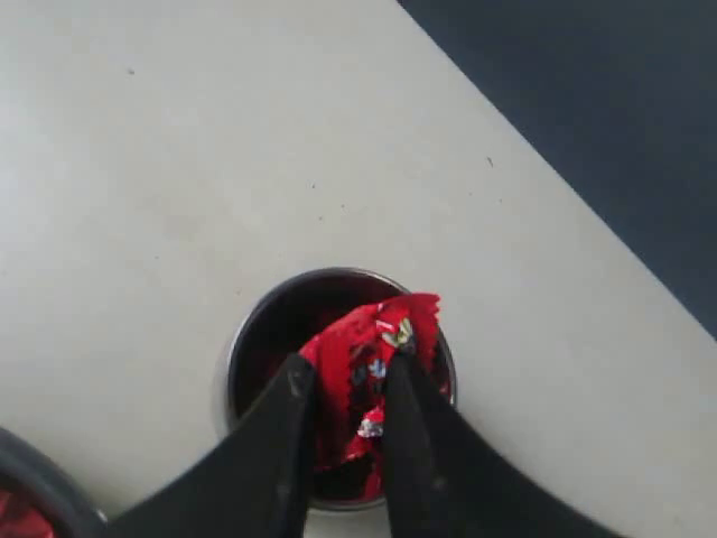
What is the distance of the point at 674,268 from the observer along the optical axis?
0.30m

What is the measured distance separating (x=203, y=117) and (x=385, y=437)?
0.626 ft

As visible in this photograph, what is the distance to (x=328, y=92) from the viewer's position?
0.27 meters

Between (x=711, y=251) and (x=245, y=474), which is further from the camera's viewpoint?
(x=711, y=251)

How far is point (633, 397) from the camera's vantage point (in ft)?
0.83

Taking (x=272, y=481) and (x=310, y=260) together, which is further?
(x=310, y=260)

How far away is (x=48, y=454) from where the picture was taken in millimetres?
197

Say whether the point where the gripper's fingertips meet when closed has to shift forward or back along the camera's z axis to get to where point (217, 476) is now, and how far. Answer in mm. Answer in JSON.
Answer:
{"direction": "back", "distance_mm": 49}

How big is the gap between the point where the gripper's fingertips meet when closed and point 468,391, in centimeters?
13.1

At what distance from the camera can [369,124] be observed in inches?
10.72

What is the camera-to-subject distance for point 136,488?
0.20 meters

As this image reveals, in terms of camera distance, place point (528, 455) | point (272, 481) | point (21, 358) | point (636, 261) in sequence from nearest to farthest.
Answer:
1. point (272, 481)
2. point (21, 358)
3. point (528, 455)
4. point (636, 261)

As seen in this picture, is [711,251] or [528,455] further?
[711,251]

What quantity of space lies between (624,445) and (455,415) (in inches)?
7.66

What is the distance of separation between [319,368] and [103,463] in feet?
0.44

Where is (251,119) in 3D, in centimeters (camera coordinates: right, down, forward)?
(-4.9, -5.9, 25.9)

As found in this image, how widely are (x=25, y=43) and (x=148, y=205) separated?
0.10 meters

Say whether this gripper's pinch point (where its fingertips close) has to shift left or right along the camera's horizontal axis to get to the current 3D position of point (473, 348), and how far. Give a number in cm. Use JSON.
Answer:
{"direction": "right", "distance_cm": 5.2}

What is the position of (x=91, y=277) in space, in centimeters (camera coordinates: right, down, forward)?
(-10.5, 1.3, 22.0)

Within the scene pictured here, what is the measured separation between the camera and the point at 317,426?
0.348 ft

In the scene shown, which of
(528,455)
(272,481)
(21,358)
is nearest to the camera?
(272,481)

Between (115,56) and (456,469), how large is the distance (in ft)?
0.81

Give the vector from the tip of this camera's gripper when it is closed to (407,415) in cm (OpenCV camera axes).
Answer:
(0.9, -0.4, -3.1)

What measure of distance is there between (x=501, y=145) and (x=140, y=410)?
20.7 centimetres

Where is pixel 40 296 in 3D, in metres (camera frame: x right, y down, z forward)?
(-0.121, 0.020, 0.213)

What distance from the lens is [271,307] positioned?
15.7 cm

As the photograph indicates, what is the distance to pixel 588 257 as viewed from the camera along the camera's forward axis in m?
0.27
